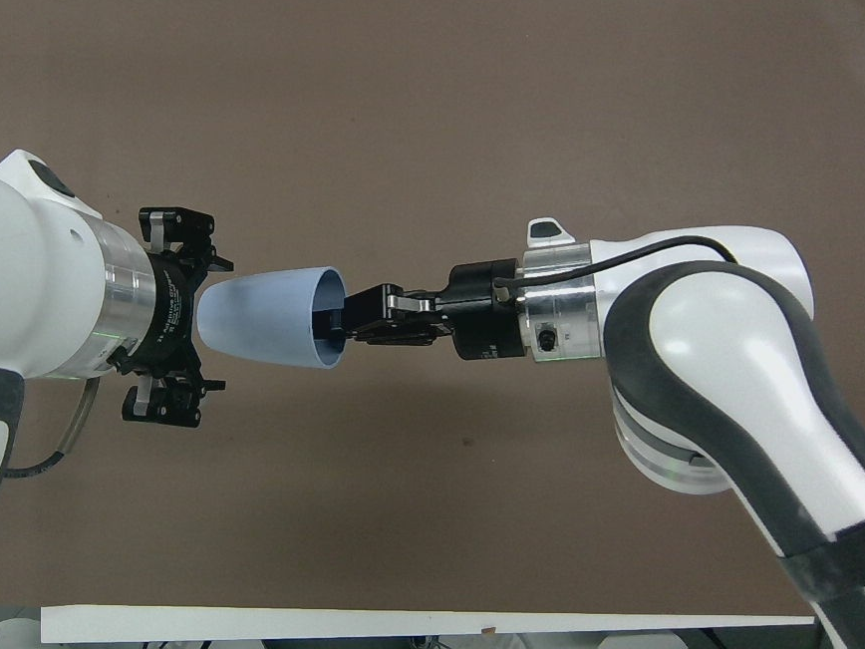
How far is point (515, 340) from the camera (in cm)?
49.4
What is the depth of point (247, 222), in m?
0.860
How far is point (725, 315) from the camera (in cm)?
33.8
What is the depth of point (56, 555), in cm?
81.5
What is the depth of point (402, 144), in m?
0.873
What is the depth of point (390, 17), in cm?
88.2
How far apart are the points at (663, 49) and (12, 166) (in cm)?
82.3
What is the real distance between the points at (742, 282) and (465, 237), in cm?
51.8
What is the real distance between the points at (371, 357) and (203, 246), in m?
0.396
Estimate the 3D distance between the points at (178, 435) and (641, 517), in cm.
57.7
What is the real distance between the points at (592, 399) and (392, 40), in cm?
52.3
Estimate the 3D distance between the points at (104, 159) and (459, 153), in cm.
45.6
